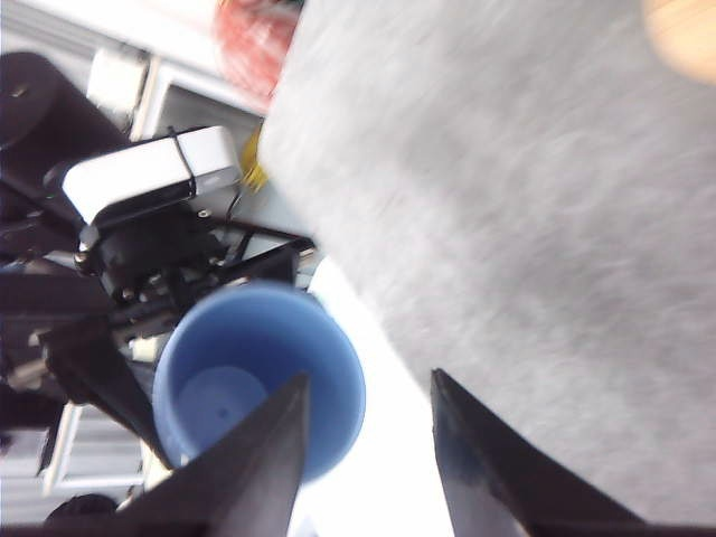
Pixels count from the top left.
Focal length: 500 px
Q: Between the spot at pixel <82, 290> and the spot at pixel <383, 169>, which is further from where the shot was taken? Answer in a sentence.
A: The spot at pixel <383, 169> is deeper.
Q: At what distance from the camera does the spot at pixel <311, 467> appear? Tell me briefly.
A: Close to 15.7cm.
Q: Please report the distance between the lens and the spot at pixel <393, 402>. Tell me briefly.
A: Estimated at 45.1cm.
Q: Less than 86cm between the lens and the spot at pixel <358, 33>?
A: yes
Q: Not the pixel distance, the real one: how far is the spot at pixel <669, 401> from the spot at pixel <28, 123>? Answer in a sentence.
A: It's about 36.5cm.
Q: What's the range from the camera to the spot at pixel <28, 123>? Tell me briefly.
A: Somewhere near 26.6cm.
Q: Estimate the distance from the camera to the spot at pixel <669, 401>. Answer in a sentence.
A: Its depth is about 26.5cm.
